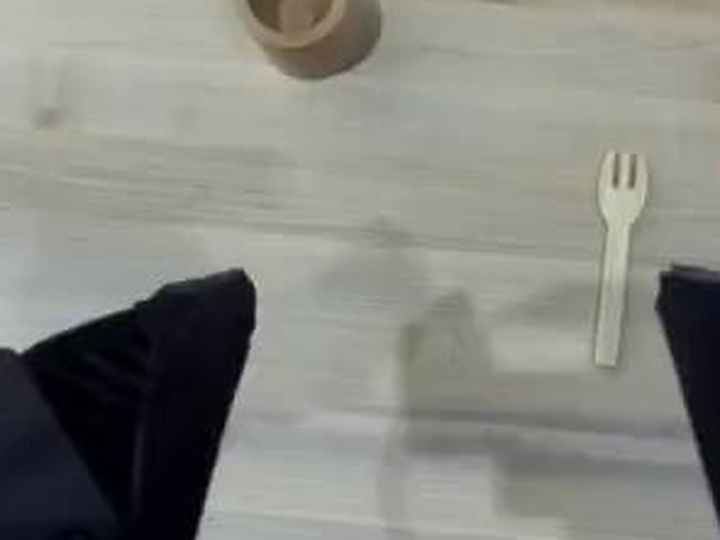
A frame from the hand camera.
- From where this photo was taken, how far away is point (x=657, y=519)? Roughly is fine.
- About 18 inches.
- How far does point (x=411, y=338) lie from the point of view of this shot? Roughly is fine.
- About 19 inches.
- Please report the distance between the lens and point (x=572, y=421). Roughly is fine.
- About 18 inches.
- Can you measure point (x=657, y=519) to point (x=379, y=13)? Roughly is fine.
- About 12 inches.
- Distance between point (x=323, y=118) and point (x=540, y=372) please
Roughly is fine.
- About 7 inches.
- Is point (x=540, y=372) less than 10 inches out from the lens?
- No.
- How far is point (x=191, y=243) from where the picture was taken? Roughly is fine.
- About 19 inches.
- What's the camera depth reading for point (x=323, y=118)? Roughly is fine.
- About 19 inches.
